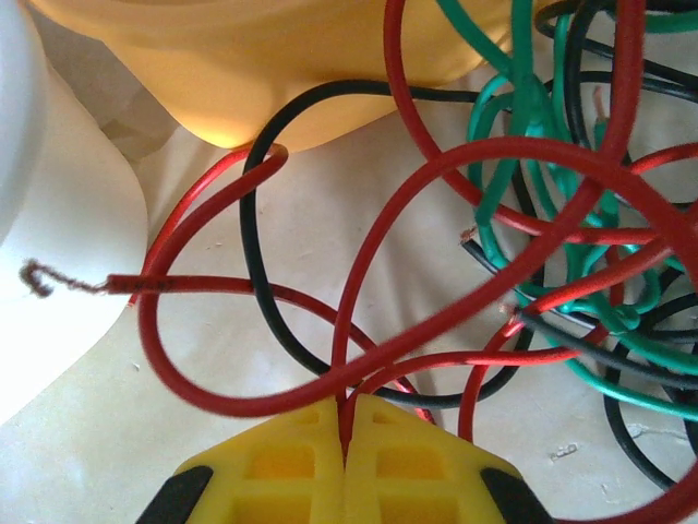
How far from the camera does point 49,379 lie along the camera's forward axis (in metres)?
0.12

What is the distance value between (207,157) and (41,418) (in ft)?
0.29

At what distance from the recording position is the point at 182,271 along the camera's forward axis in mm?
127

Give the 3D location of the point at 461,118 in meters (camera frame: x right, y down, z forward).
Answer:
(0.038, -0.046, 0.134)

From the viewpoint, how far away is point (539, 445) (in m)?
0.11

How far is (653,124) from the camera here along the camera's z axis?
0.13 m

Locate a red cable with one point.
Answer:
(196, 286)

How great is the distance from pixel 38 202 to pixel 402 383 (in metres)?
0.09

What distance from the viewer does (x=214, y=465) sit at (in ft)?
0.21

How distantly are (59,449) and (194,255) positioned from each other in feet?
0.21

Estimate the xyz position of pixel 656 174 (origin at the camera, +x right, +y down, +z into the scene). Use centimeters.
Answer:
(9.2, -2.7, 12.4)

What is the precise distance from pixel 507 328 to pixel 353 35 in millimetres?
80

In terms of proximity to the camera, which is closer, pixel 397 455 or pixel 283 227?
pixel 397 455

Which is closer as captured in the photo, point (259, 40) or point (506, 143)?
point (506, 143)

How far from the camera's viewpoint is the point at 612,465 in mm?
104

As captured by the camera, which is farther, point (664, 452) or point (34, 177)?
point (664, 452)

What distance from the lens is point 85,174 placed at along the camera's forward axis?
88mm

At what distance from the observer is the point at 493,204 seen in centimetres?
9.1
